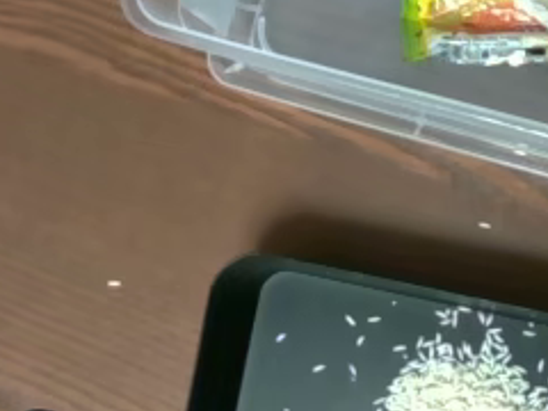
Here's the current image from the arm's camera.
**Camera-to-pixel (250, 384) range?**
15.6 in

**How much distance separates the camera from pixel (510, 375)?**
13.7 in

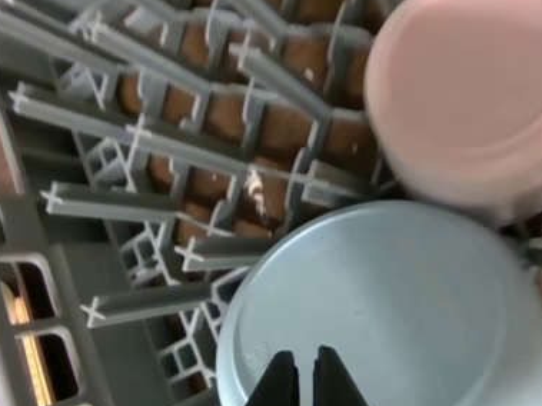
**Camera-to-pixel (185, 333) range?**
10.5 in

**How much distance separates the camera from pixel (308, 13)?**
9.9 in

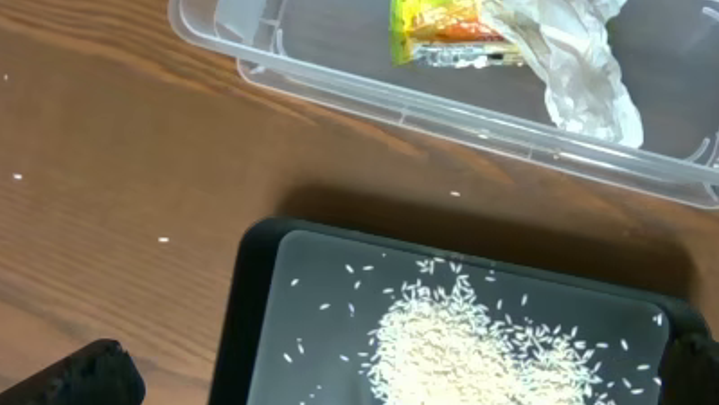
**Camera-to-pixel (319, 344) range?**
15.3 in

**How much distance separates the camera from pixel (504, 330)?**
14.1 in

